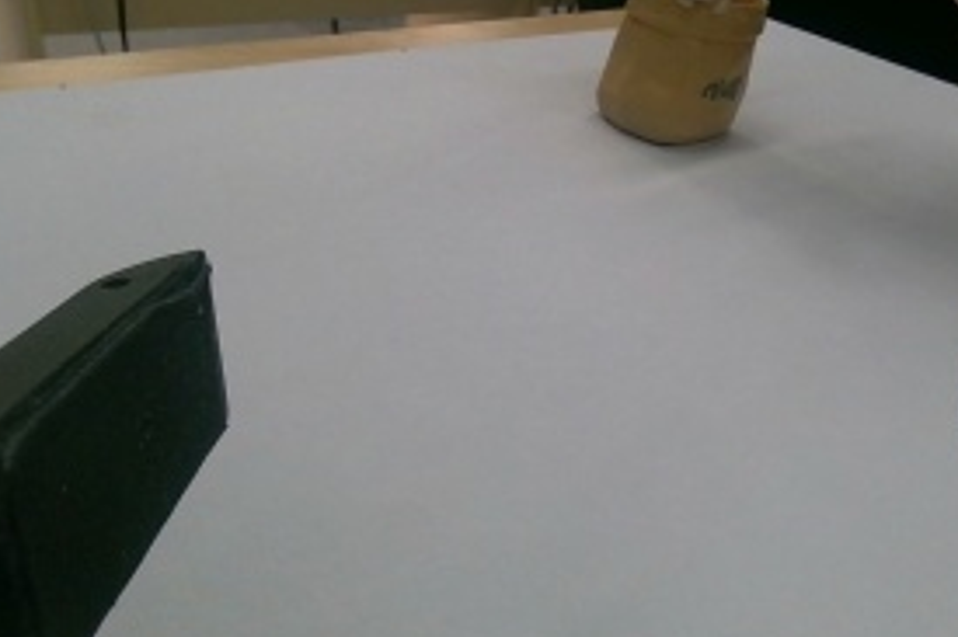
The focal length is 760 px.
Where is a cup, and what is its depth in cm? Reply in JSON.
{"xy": [681, 67], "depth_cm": 38.9}
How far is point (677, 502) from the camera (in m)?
0.201
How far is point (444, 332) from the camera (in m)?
0.250
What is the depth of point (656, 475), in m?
0.209
